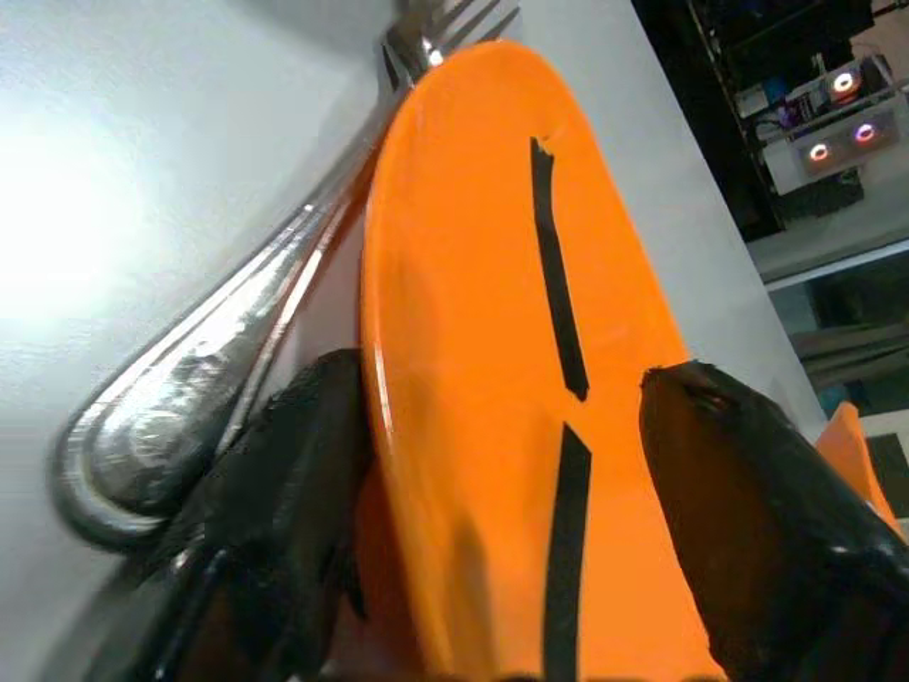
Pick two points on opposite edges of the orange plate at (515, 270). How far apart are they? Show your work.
Actual size ≈ 14.6 cm
Edges: (493, 44), (546, 565)
Apparent size = √((546 − 493)² + (565 − 44)²) = 524 px
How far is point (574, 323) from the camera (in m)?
0.193
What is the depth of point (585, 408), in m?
0.180
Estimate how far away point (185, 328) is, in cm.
9.0
